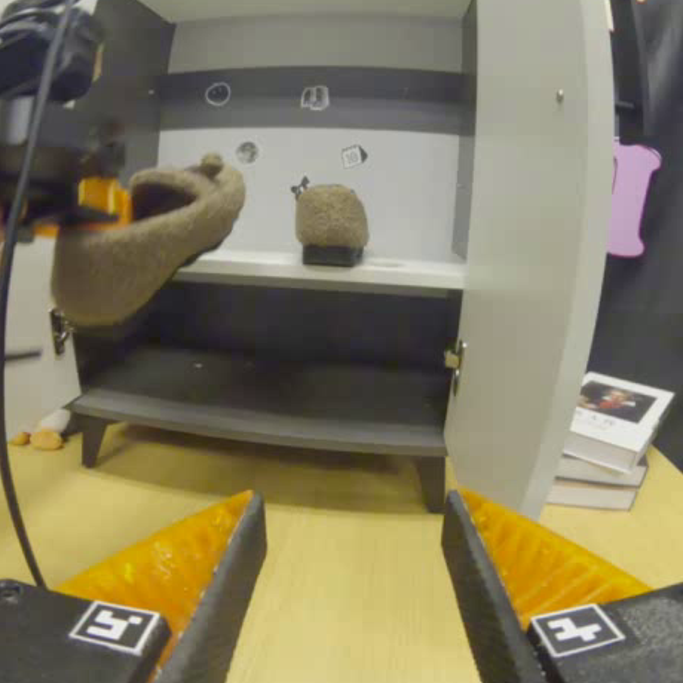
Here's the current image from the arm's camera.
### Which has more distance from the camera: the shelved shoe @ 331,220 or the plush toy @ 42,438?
plush toy

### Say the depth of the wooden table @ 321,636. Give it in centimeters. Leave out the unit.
32.8

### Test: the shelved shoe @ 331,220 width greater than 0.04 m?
Yes.

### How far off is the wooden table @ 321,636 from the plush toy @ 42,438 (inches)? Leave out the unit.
20.6

